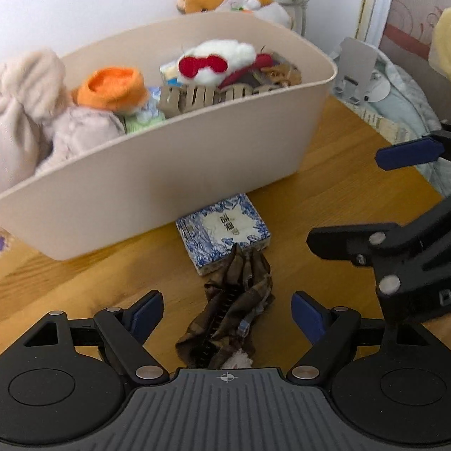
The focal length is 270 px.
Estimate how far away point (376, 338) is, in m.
0.082
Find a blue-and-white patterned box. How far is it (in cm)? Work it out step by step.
Location: (223, 230)
Edges: (185, 249), (260, 216)
Apparent size = √((260 - 185)² + (249 - 216)²) = 82 px
True size ≈ 6.5 cm
Distance from the camera = focal length · true size / apparent size = 270 · 6.5 / 82 = 21.4 cm
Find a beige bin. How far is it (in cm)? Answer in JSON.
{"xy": [172, 166], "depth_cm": 15.9}
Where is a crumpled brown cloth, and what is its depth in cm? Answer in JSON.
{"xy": [228, 308], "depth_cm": 15.7}
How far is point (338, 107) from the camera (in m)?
0.319
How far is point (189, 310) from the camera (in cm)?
19.8
